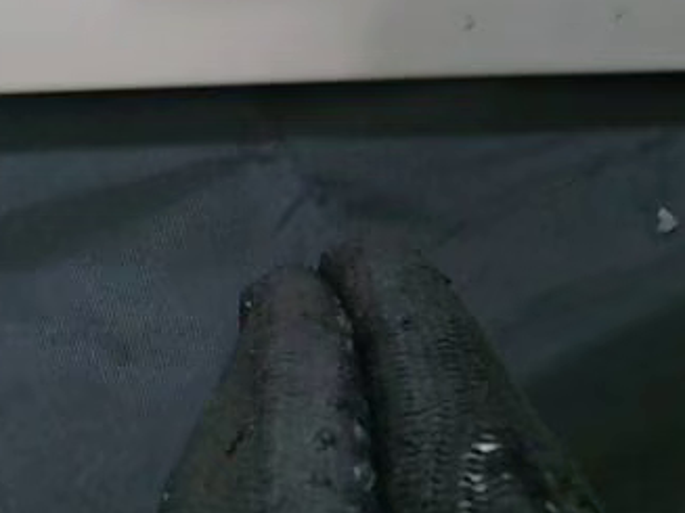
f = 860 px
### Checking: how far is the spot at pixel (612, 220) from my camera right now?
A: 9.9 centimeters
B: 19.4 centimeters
B

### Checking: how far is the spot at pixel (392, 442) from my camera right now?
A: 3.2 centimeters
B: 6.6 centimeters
B

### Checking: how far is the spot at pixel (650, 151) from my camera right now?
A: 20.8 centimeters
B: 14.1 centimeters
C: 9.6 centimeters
A

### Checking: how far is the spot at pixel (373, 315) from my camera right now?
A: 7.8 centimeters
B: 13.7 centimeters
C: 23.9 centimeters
A

